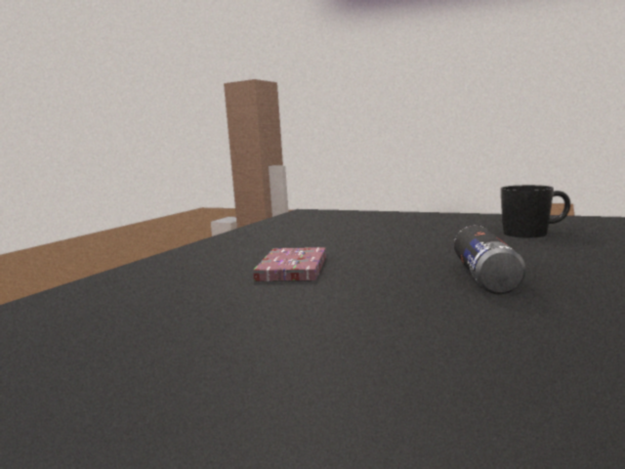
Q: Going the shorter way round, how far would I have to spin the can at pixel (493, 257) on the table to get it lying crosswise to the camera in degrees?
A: 83
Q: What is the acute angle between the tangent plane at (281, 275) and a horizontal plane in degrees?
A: 90
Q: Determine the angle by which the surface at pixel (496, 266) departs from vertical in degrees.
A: 0
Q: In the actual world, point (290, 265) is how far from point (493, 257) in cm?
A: 25.4
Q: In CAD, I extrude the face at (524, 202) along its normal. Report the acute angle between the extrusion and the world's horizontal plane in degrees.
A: 4
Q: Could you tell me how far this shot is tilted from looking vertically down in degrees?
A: 78
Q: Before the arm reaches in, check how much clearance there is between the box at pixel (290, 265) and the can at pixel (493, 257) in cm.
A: 18.3
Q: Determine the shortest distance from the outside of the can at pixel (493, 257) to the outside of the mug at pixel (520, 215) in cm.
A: 16.0
